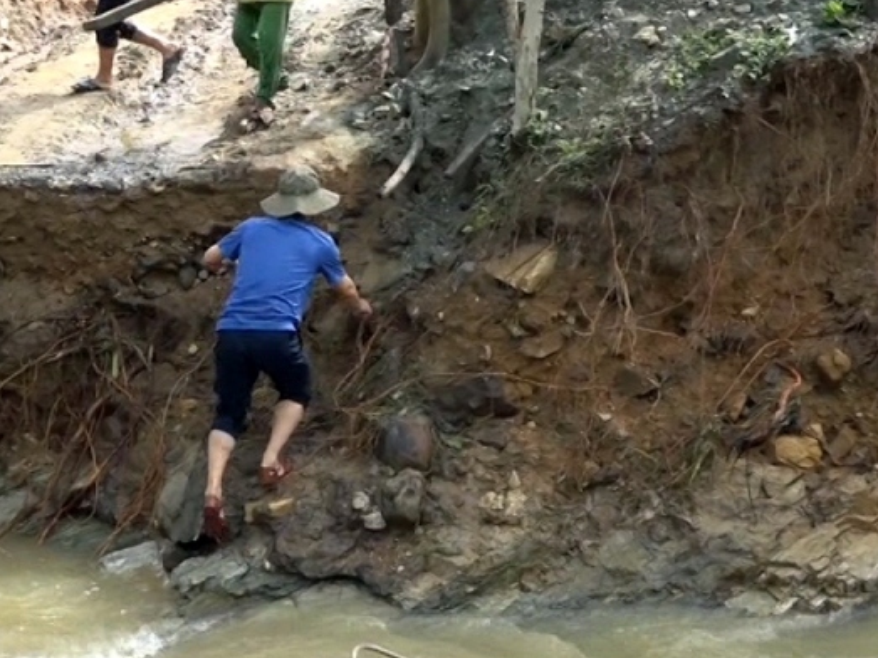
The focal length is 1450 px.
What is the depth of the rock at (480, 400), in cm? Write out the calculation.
Opposite edges: (434, 402), (512, 396)
Actual size ~ 32.8 cm
Apparent size = sqrt((512 - 434)**2 + (402 - 396)**2) = 78 px
Distance from the camera = focal length * actual size / apparent size = 1450 * 32.8 / 78 = 609.7 cm
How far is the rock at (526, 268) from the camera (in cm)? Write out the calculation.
Opposite edges: (491, 278), (556, 247)
Actual size ~ 30.8 cm
Apparent size = sqrt((556 - 491)**2 + (278 - 247)**2) = 72 px
Distance from the camera = focal length * actual size / apparent size = 1450 * 30.8 / 72 = 620.3 cm
